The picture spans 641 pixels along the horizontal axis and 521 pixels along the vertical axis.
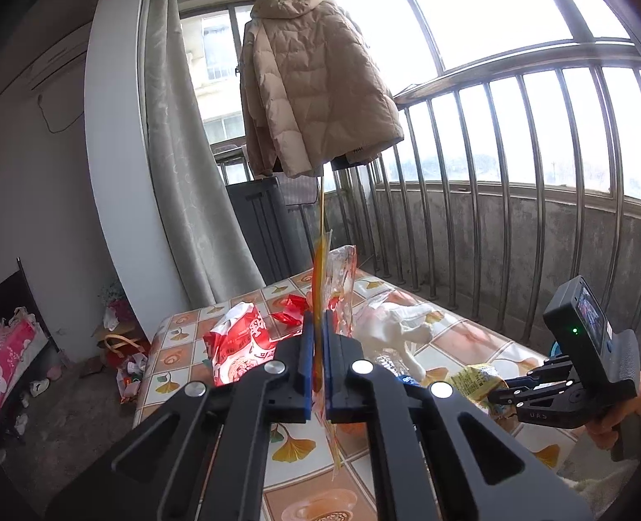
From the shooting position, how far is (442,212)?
1104 millimetres

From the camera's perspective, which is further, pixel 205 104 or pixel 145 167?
pixel 205 104

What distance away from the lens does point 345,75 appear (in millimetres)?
779

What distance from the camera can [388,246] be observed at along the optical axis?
5.307 feet

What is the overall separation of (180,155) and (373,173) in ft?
3.62

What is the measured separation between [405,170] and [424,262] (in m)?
0.51

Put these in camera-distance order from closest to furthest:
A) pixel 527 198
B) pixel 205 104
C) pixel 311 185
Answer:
pixel 527 198
pixel 311 185
pixel 205 104

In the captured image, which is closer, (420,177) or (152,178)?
(152,178)

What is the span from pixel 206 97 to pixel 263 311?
3.59m

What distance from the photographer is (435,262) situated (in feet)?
4.10

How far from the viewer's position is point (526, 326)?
740 millimetres

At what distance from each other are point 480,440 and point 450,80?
1.05 meters

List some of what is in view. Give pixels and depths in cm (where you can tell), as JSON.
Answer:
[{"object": "clear red-printed bag", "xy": [341, 282]}, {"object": "red snack pack", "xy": [239, 344], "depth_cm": 34.2}, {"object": "table", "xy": [301, 443], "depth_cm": 24.2}]

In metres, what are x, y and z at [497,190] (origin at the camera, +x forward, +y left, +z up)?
(0.835, -0.730, 0.283)

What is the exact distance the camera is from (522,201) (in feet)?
2.41

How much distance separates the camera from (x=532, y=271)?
0.77 metres

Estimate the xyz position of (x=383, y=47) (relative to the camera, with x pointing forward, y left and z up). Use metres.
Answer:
(1.088, -0.379, 1.261)

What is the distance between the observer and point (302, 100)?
35.10 inches
